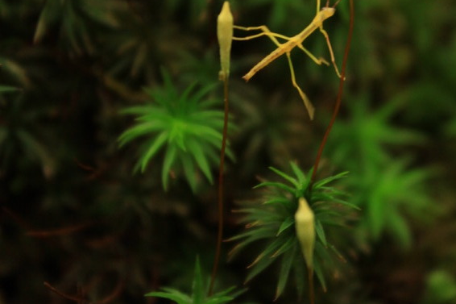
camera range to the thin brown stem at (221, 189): 8.1 cm
